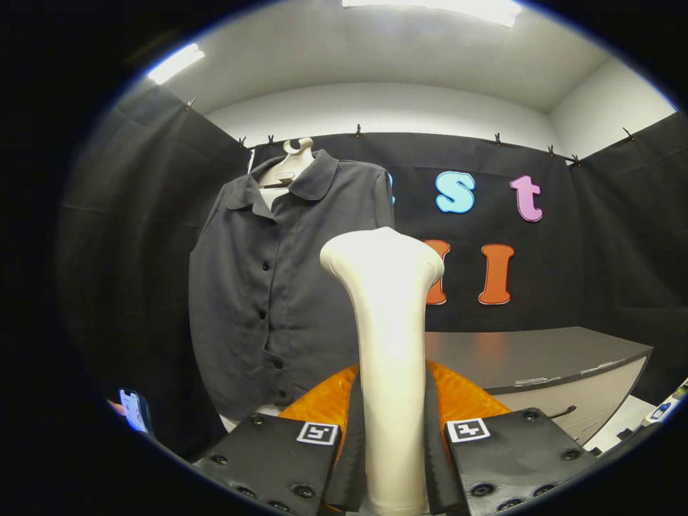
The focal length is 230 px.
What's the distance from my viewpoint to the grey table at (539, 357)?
27.9 cm
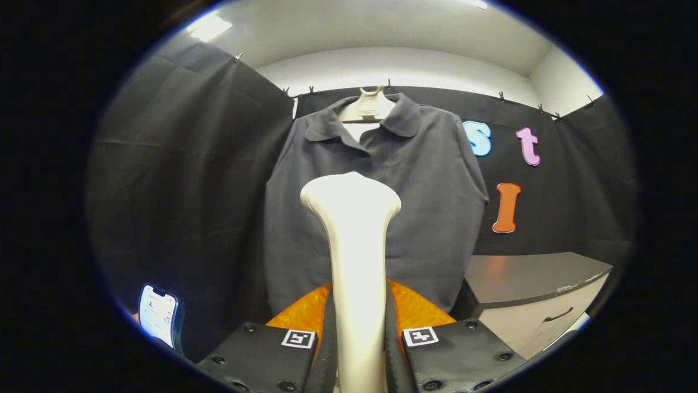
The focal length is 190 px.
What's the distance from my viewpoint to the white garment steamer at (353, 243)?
12.5 cm
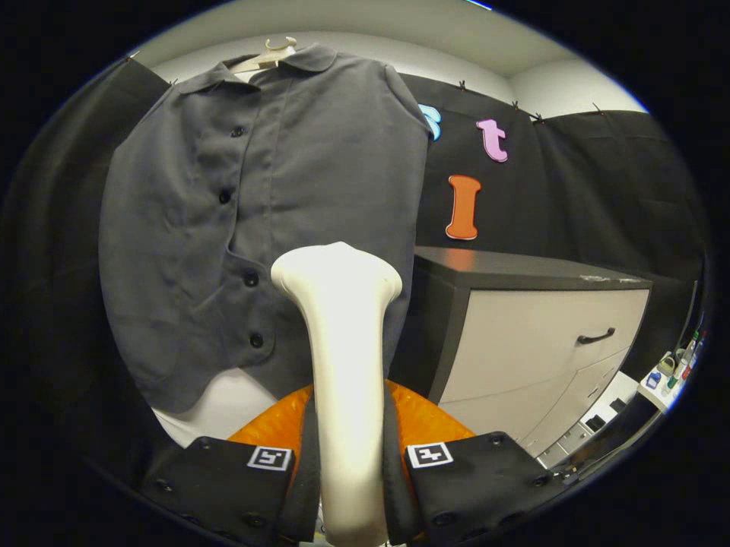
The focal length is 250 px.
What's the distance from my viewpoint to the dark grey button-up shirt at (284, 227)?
25.5 cm
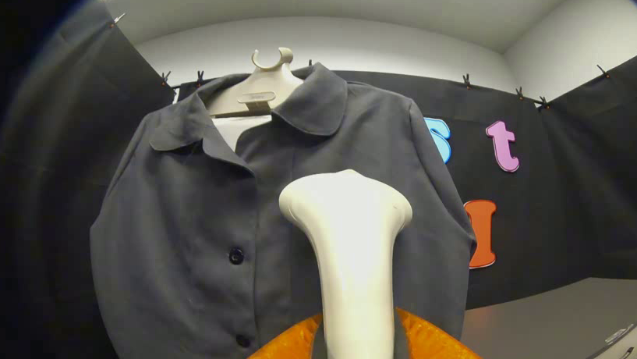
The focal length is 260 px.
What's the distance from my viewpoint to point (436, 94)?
114.9 cm
